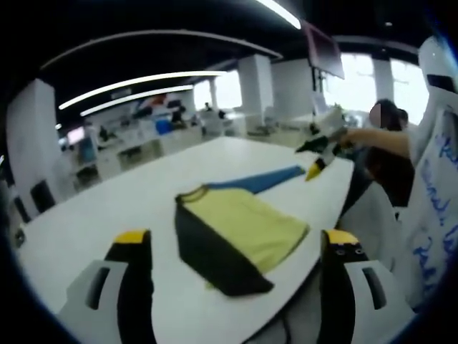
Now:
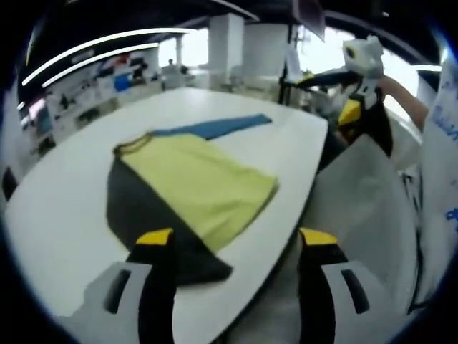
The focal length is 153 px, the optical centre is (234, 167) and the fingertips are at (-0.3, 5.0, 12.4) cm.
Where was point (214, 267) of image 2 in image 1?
[260, 283]
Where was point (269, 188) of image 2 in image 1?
[301, 232]
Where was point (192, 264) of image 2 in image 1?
[245, 281]
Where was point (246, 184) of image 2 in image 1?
[285, 229]
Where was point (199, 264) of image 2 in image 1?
[252, 280]
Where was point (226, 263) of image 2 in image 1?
[269, 281]
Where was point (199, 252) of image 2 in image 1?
[251, 273]
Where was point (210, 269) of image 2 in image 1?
[259, 284]
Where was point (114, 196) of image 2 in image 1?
[183, 236]
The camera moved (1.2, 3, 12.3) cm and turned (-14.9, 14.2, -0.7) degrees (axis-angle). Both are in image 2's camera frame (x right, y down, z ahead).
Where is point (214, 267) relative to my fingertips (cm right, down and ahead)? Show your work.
Same point in image 1: (260, 283)
Lens distortion: too large to triangulate
Estimated depth ~ 16.7 cm
Right of the camera ~ -2.7 cm
Down from the camera ~ 13.0 cm
Offset = (right, down, depth) - fingertips = (-2.7, 13.0, 16.7) - (-0.3, 5.0, 12.4) = (-2.4, 8.0, 4.3) cm
Would closing now pinch that exact spot? no
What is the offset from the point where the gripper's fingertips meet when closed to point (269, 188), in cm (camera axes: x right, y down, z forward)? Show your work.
Same point in image 1: (301, 232)
Lens distortion: too large to triangulate
Estimated depth ~ 28.3 cm
Right of the camera = (x - centre x) * depth / focal length = (269 - 234) * 28.3 / 153 = 6.5 cm
Down from the camera = (y - centre y) * depth / focal length = (188 - 167) * 28.3 / 153 = 3.9 cm
Offset = (right, down, depth) - fingertips = (6.5, 3.9, 28.3) - (-0.3, 5.0, 12.4) = (6.8, -1.1, 15.9) cm
Would closing now pinch that exact spot? no
